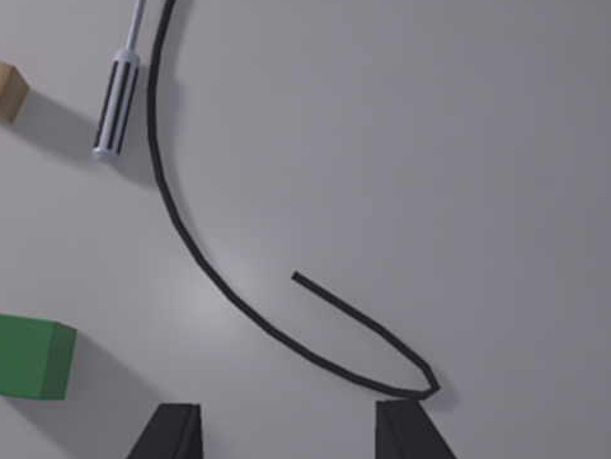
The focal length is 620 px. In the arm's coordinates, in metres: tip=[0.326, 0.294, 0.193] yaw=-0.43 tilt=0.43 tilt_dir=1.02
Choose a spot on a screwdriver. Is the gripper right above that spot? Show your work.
Screwdriver: pixel (120, 92)
Going straight down, the gripper lands at: (265, 413)
Error right in the picture ~ -0.082 m
Error up in the picture ~ 0.184 m
Picture right, in the arm's axes = (cos(yaw), sin(yaw)) = (cos(-0.43), sin(-0.43)) = (0.909, -0.417)
Picture up, in the arm's axes = (-sin(yaw), cos(yaw)) = (0.417, 0.909)
Move = error right * picture right + error up * picture up = -0.082 * (0.909, -0.417) + 0.184 * (0.417, 0.909) = (0.002, 0.201) m
New position = tip + move = (0.326, 0.294) + (0.002, 0.201) = (0.328, 0.495) m
Length of the move = sqrt(0.002**2 + 0.201**2) = 0.201 m
Lined up (within 0.02 m)? 0.201 >= 0.02, so no
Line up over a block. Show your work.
Block: pixel (19, 357)
Going straight down, the gripper lands at: (265, 413)
Error right in the picture ~ -0.123 m
Error up in the picture ~ 0.030 m
Picture right, in the arm's axes = (cos(yaw), sin(yaw)) = (cos(-0.43), sin(-0.43)) = (0.909, -0.417)
Picture up, in the arm's axes = (-sin(yaw), cos(yaw)) = (0.417, 0.909)
Move = error right * picture right + error up * picture up = -0.123 * (0.909, -0.417) + 0.030 * (0.417, 0.909) = (-0.099, 0.079) m
New position = tip + move = (0.326, 0.294) + (-0.099, 0.079) = (0.227, 0.373) m
Length of the move = sqrt((-0.099)**2 + 0.079**2) = 0.127 m
Lined up before the move (within 0.02 m)? 0.127 >= 0.02, so no
